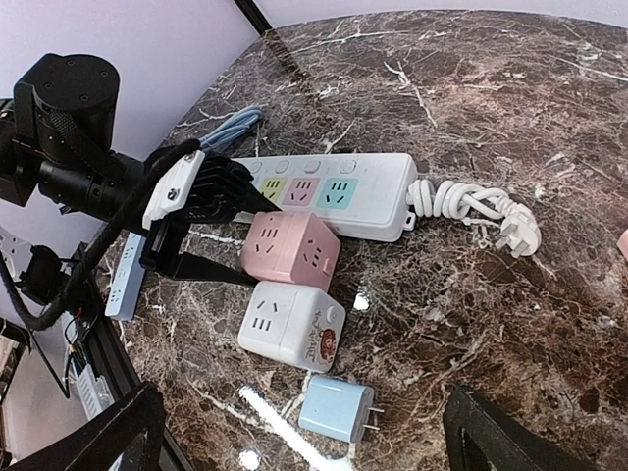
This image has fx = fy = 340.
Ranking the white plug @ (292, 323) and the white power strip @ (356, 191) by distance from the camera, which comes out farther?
Between the white plug @ (292, 323) and the white power strip @ (356, 191), the more distant from the lens is the white power strip.
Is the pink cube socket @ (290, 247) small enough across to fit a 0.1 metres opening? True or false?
true
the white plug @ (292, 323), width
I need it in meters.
The width across the white plug @ (292, 323) works out to 0.074 metres.
